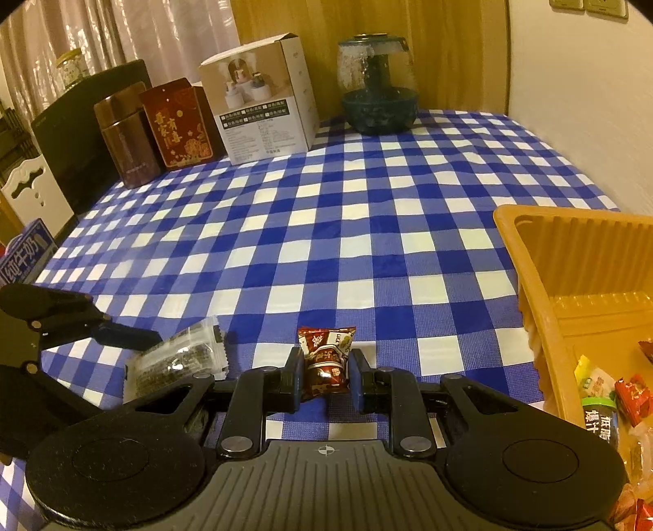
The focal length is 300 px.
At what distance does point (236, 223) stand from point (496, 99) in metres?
0.55

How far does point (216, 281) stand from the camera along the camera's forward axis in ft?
0.88

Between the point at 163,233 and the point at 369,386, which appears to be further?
the point at 163,233

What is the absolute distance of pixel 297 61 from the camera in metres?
0.38

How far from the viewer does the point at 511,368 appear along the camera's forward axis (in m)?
0.16

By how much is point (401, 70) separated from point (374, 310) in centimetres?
37.2

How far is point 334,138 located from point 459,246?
307mm

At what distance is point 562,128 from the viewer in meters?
0.33

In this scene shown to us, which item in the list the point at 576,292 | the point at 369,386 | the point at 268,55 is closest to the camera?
the point at 369,386

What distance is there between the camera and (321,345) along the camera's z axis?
145mm

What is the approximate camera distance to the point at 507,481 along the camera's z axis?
41 mm

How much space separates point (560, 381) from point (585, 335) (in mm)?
117

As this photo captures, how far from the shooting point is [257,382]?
3.33 inches

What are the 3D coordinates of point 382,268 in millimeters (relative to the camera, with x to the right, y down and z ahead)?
(46, -11, 241)

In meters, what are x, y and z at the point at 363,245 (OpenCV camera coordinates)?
(0.033, -0.032, 0.264)

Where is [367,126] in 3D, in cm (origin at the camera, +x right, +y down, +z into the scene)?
(6.6, -24.2, 43.1)

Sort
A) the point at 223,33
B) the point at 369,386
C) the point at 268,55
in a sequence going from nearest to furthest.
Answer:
the point at 369,386
the point at 268,55
the point at 223,33

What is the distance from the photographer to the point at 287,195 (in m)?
0.35

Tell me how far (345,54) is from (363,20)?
0.13 m

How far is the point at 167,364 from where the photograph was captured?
0.604ft

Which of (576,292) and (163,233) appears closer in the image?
(576,292)

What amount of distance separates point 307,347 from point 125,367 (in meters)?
0.16

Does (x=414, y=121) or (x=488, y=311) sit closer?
(x=488, y=311)
